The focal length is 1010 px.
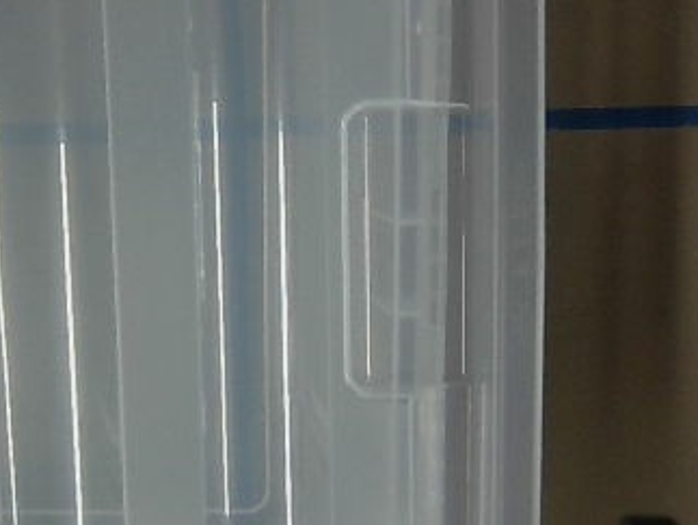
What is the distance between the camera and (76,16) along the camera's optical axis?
29.9 centimetres

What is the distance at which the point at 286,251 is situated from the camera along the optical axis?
320mm

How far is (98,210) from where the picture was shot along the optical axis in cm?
31.1

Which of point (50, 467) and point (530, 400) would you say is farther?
point (50, 467)

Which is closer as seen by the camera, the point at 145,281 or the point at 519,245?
the point at 519,245

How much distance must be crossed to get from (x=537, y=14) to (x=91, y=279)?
0.514 ft

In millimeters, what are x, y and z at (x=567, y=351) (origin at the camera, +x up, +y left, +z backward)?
(-42, -103, -502)

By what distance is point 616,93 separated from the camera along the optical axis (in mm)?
478

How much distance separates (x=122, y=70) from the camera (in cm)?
30.3

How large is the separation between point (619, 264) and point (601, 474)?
104 mm

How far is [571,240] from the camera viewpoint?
491 mm

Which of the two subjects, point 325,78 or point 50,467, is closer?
point 325,78

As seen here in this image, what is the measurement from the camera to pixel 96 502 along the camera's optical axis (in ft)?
1.086

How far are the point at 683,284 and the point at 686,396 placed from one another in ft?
0.181

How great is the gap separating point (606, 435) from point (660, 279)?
0.263ft

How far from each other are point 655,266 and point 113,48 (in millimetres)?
299

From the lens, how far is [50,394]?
0.322 meters

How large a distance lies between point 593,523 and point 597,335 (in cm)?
9.4

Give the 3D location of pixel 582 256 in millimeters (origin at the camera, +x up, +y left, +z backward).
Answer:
(4, -109, -493)

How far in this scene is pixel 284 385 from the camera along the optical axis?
0.329 metres

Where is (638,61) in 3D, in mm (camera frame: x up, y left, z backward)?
(93, -133, -477)
